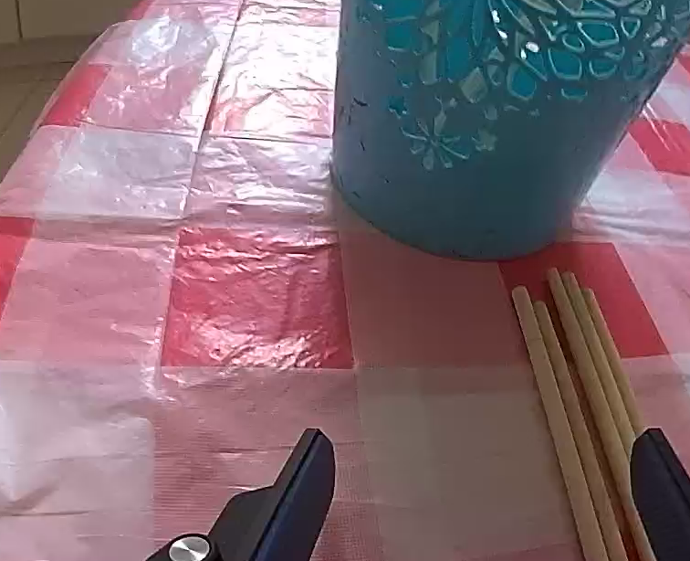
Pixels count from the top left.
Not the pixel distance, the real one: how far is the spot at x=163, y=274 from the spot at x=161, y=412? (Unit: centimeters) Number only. 4.9
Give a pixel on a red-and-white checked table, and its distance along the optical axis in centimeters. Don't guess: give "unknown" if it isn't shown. x=118, y=341, 15.4 centimetres
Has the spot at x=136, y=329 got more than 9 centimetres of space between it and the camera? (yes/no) yes
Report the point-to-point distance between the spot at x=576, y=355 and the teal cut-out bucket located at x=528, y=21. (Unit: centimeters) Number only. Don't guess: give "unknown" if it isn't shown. 10.3
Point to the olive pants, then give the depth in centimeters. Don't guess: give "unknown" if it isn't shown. unknown
